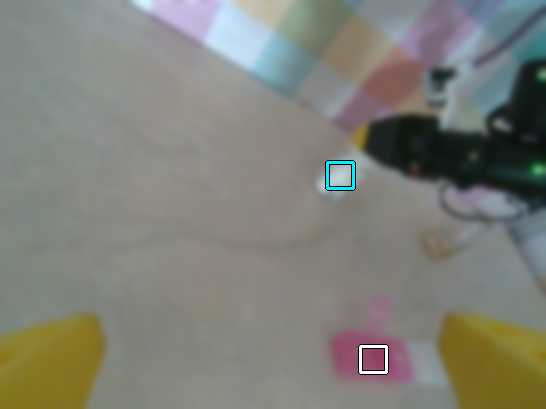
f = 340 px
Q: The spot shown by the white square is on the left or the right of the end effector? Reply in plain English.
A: Should be right.
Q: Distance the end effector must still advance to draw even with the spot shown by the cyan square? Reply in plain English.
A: Looks like 0.345 m.
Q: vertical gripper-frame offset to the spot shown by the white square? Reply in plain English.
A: About 0.207 m down.
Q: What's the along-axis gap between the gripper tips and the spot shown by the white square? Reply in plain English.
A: Still 0.160 m.
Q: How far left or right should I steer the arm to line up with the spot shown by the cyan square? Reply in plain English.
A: 0.095 m to the right.
